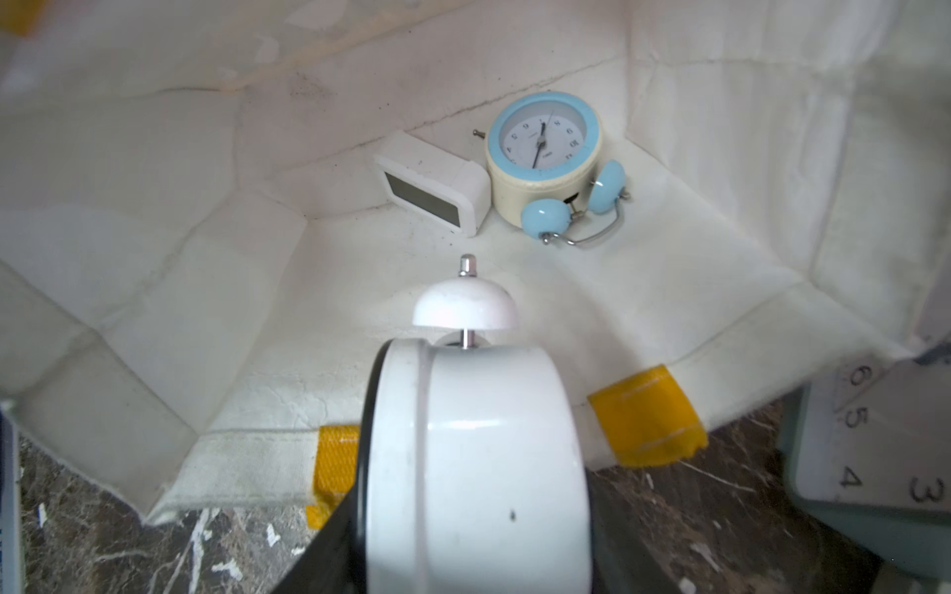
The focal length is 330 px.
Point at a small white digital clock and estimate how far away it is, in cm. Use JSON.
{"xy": [432, 190], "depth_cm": 23.4}
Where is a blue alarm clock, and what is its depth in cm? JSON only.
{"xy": [546, 154], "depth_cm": 23.1}
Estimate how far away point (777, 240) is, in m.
0.133
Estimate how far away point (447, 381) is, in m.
0.086
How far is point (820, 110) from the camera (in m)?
0.101
